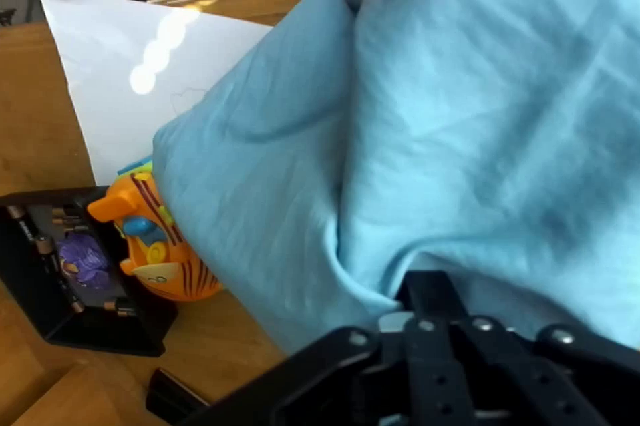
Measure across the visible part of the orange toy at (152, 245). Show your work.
Physical size ≈ 10.9 cm
Endpoints: (115, 179), (185, 301)
Size in the image = √((185 − 115)² + (301 − 179)²) = 141 px
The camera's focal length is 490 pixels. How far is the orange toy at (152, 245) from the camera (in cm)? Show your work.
Distance from the camera = focal length × physical size ÷ size in the image = 490 × 10.9 ÷ 141 = 37.9 cm
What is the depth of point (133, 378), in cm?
59.4
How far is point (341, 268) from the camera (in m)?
0.16
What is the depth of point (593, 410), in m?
0.09
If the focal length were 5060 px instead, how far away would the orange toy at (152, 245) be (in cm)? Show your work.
Distance from the camera = focal length × physical size ÷ size in the image = 5060 × 10.9 ÷ 141 = 391.2 cm
